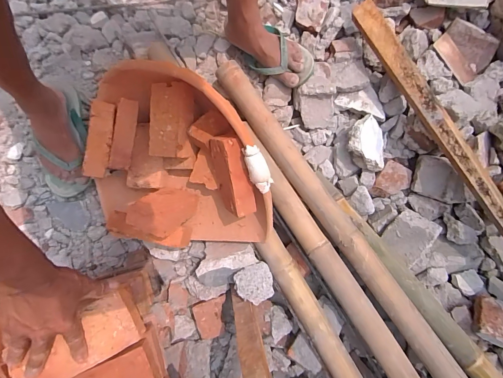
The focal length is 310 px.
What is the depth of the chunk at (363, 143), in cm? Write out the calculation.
Edge pixels: (368, 114), (368, 170)
True size ≈ 14.4 cm
Apparent size = 170 - 114 = 56 px
Depth = focal length * true size / apparent size = 310 * 14.4 / 56 = 79.7 cm
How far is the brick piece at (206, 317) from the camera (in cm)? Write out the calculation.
Edge pixels: (209, 300), (209, 339)
True size ≈ 8.9 cm
Apparent size = 339 - 300 = 39 px
Depth = focal length * true size / apparent size = 310 * 8.9 / 39 = 70.7 cm
